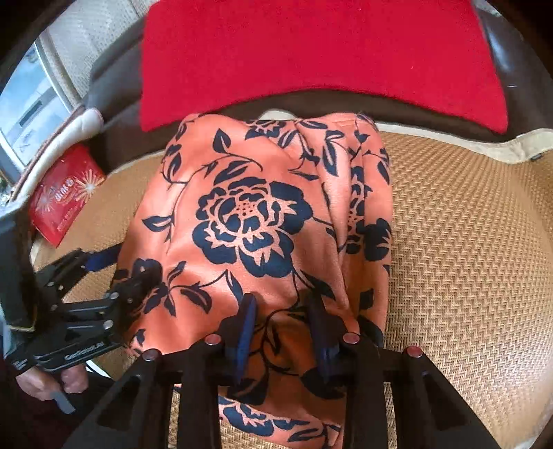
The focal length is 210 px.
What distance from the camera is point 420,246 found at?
0.181 meters

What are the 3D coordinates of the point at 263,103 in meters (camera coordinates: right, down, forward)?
(-0.032, -0.288, 0.376)

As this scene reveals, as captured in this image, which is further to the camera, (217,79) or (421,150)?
(217,79)

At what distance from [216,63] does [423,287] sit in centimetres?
55.8

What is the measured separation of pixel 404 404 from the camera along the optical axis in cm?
4.8

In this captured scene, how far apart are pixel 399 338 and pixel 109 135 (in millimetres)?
962

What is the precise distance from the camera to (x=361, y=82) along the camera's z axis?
29.0cm

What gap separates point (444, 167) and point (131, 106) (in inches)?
32.35

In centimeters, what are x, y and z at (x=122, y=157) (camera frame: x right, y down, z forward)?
(-56.8, -30.6, 57.6)

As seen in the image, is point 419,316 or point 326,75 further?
point 326,75

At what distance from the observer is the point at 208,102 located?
0.406 m

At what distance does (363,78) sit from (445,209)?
0.281 metres

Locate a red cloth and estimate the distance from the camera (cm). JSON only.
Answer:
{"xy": [311, 59], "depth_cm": 29.3}

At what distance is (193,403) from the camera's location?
45 mm

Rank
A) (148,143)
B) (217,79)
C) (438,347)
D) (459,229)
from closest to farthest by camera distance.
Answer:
(438,347) < (459,229) < (217,79) < (148,143)

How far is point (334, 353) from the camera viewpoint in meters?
0.071

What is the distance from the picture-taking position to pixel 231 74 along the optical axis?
0.352 meters

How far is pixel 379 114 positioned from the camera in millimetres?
311
